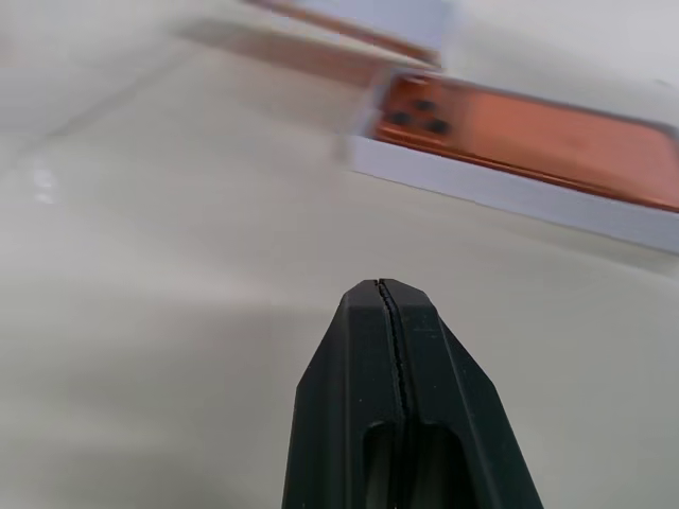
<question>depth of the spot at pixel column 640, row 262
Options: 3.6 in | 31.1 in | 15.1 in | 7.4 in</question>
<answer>7.4 in</answer>
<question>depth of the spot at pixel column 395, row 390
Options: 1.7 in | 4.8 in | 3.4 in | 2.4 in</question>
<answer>2.4 in</answer>
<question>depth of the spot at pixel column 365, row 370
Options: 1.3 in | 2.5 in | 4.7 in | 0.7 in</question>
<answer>2.5 in</answer>
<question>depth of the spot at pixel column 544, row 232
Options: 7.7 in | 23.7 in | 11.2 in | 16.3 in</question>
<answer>7.7 in</answer>
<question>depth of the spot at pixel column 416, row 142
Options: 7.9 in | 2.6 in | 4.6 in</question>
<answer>7.9 in</answer>
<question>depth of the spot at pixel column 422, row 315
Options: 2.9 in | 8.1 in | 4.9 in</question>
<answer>2.9 in</answer>
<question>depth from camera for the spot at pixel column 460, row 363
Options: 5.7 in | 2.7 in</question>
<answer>2.7 in</answer>
